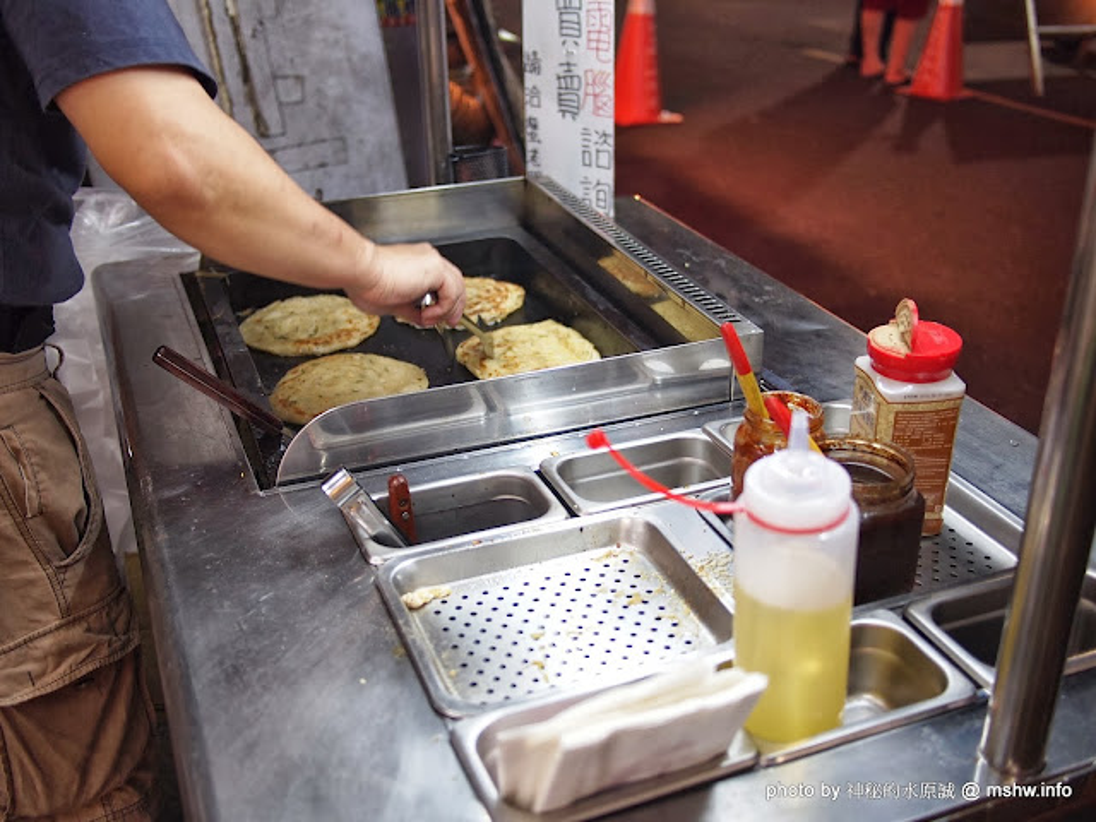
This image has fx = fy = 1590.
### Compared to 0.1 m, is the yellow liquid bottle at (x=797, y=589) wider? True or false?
False.

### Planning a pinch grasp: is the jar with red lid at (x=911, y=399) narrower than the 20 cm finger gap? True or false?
True.

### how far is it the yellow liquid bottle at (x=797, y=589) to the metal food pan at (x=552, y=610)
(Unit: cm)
28.7 cm.

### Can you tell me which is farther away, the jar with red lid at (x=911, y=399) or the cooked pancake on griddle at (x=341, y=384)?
The cooked pancake on griddle.

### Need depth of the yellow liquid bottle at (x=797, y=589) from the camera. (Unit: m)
1.008 m.

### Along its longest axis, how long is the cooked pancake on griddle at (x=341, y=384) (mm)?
166 mm.

